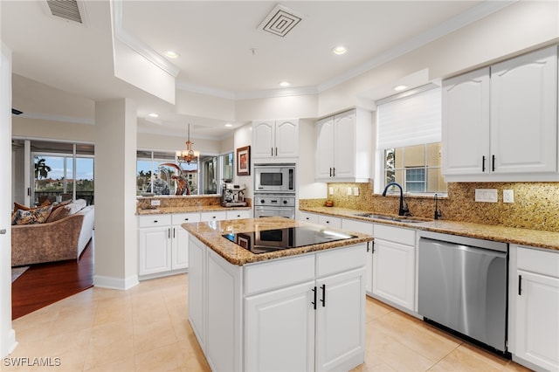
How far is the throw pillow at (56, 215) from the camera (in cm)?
429.7
